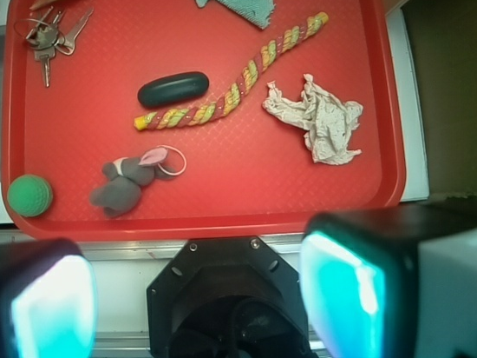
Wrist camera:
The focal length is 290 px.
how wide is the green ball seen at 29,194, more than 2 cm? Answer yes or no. yes
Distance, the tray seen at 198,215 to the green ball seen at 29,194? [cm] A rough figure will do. about 16 cm
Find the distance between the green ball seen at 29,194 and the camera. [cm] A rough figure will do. about 26 cm
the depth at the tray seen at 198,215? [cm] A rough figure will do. about 29 cm
